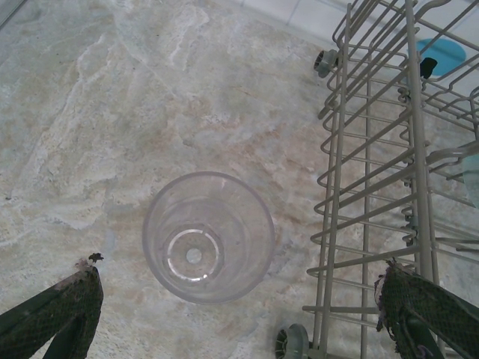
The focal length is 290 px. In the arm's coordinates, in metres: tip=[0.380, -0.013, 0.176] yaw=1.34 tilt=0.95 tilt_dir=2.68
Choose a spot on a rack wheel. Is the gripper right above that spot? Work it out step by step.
Rack wheel: pixel (292, 339)
Going straight down, the gripper lands at: (181, 302)
Error right in the picture ~ 0.084 m
Error up in the picture ~ -0.028 m
Picture right, in the arm's axes = (cos(yaw), sin(yaw)) = (cos(1.34), sin(1.34)) = (0.229, 0.973)
Picture up, in the arm's axes = (-sin(yaw), cos(yaw)) = (-0.973, 0.229)
Move = error right * picture right + error up * picture up = 0.084 * (0.229, 0.973) + (-0.028) * (-0.973, 0.229) = (0.046, 0.075) m
Target = tip + move = (0.380, -0.013) + (0.046, 0.075) = (0.426, 0.062) m
Length of the move = sqrt(0.046**2 + 0.075**2) = 0.088 m
Lined up (within 0.02 m)? 0.088 >= 0.02, so no
